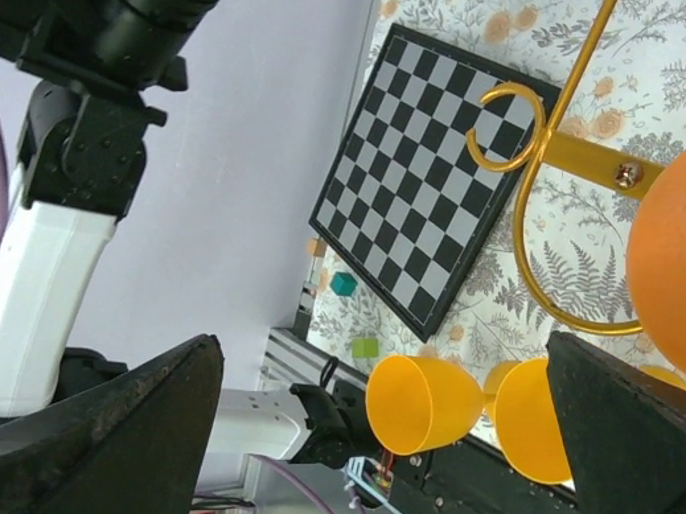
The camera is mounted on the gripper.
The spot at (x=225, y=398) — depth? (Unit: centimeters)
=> Approximately 57.0 cm.
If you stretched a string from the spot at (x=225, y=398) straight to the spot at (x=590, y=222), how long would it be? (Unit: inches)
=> Straight line: 15.6 in.
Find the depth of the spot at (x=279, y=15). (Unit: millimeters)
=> About 880 mm.
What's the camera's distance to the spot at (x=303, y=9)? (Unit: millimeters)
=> About 901 mm.
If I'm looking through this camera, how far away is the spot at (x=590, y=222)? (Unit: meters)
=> I'd say 0.541 m.
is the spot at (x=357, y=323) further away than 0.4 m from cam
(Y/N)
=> Y
